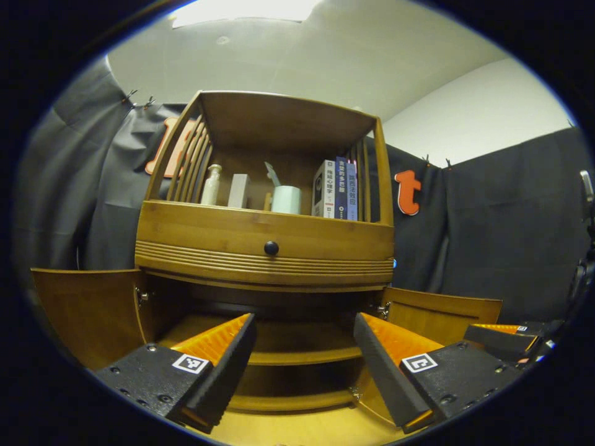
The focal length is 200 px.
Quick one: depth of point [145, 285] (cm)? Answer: 29.6 cm or so.
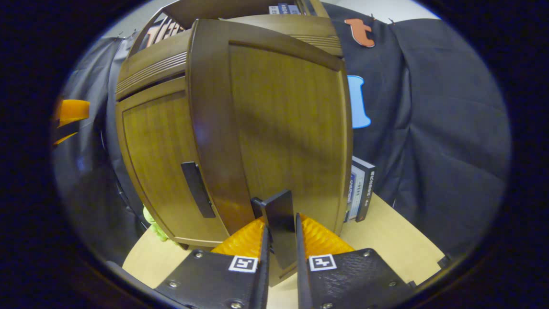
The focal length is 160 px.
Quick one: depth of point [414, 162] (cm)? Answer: 60.2 cm or so.
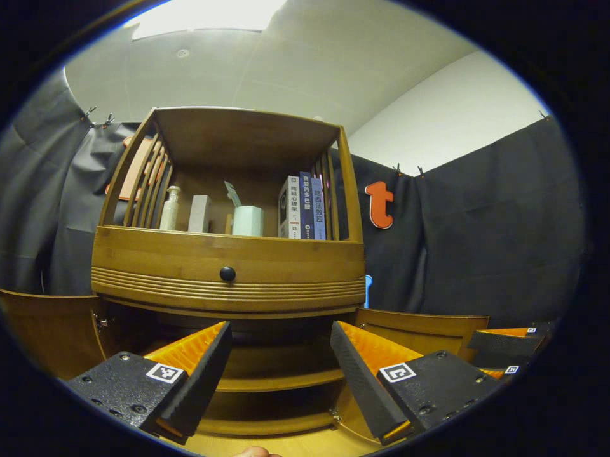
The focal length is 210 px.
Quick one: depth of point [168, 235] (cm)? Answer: 27.8 cm or so.
